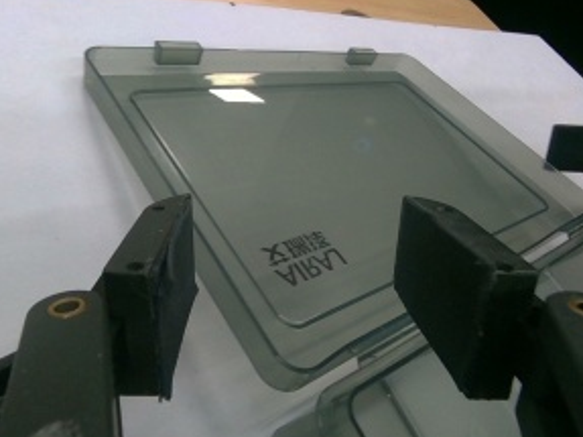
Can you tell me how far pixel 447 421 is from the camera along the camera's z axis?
144 millimetres

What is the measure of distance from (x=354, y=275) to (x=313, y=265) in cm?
1.6

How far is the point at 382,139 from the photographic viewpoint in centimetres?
22.7

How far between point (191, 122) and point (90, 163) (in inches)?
1.85

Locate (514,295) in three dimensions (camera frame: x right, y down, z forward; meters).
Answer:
(0.032, 0.011, 0.066)

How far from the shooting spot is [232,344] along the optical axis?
12.8 centimetres

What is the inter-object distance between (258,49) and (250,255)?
0.127 meters

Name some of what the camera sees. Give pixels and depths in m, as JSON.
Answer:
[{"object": "lid", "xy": [330, 183], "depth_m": 0.188}]

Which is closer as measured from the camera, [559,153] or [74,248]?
[74,248]

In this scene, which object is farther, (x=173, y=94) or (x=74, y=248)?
(x=173, y=94)

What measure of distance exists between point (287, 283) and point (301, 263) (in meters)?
0.010

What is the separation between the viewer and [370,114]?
9.29 inches

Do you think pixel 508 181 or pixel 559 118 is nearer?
pixel 508 181

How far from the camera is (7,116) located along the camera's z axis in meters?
0.135

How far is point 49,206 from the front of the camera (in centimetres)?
12.5

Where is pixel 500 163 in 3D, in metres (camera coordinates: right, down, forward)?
(0.120, -0.032, 0.266)

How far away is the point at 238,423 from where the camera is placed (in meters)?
0.116

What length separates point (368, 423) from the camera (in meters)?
0.134
